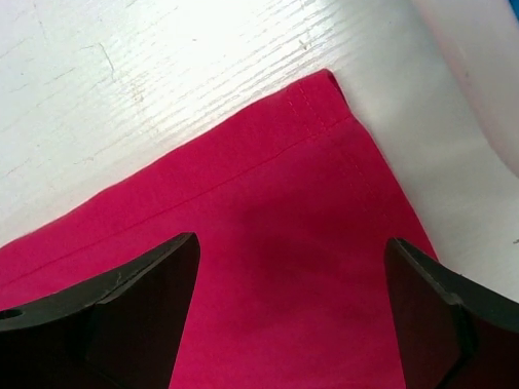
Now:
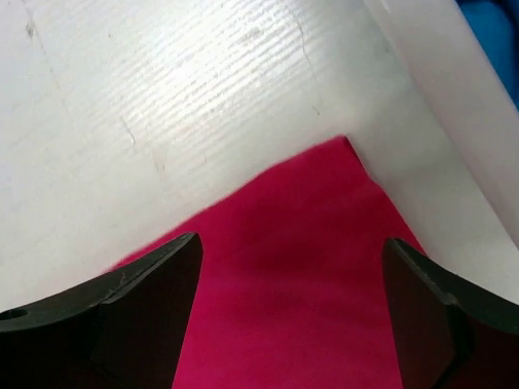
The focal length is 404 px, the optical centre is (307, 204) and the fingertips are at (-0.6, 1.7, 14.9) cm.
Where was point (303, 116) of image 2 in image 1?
[289, 49]
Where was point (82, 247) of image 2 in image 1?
[57, 180]
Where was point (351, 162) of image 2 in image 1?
[336, 99]
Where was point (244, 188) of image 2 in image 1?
[223, 125]
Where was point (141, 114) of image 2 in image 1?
[120, 39]
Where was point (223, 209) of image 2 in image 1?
[202, 147]
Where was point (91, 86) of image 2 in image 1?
[70, 6]
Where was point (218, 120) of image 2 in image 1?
[200, 50]
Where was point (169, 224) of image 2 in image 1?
[146, 160]
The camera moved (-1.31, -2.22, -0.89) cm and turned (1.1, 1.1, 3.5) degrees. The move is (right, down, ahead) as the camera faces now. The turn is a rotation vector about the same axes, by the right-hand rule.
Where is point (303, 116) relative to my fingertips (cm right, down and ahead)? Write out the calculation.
Same point in image 1: (289, 49)
Lens distortion: small
With the camera's turn undone = (289, 49) rotated by (-1.1, -1.1, -3.5) degrees = (272, 59)
Disparity in y = 59 - 116 = -57 px
Pixels from centre = 59 - 204 = -145 px
Depth = (focal length * move down - pixels from centre * move ahead) / disparity = (404 * (-2.22) - (-145) * (-0.89)) / (-57) = (-896.88 - 129.05) / (-57) = -1025.93 / (-57) = 18.0 cm
Right of the camera = (x - centre x) * depth / focal length = (303 - 307) * 18.0 / 404 = -0.2 cm
Down from the camera = (y - centre y) * depth / focal length = (116 - 204) * 18.0 / 404 = -3.9 cm
Offset = (right, down, depth) - fingertips = (-0.2, -3.9, 18.0) - (-0.6, 1.7, 14.9) = (0.4, -5.6, 3.1) cm
Between the fingers? no
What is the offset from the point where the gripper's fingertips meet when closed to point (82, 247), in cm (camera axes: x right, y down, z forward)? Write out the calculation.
Same point in image 1: (57, 180)
Lens distortion: small
With the camera's turn undone = (57, 180) rotated by (-1.1, -1.1, -3.5) degrees = (46, 203)
Disparity in y = 203 - 247 = -44 px
Pixels from centre = 203 - 204 = -1 px
Depth = (focal length * move down - pixels from centre * move ahead) / disparity = (404 * (-2.22) - (-1) * (-0.89)) / (-44) = (-896.88 - 0.89) / (-44) = -897.77 / (-44) = 20.4 cm
Right of the camera = (x - centre x) * depth / focal length = (82 - 307) * 20.4 / 404 = -11.4 cm
Down from the camera = (y - centre y) * depth / focal length = (247 - 204) * 20.4 / 404 = 2.2 cm
Offset = (right, down, depth) - fingertips = (-11.4, 2.2, 20.4) - (-0.6, 1.7, 14.9) = (-10.8, 0.5, 5.5) cm
Between the fingers? no
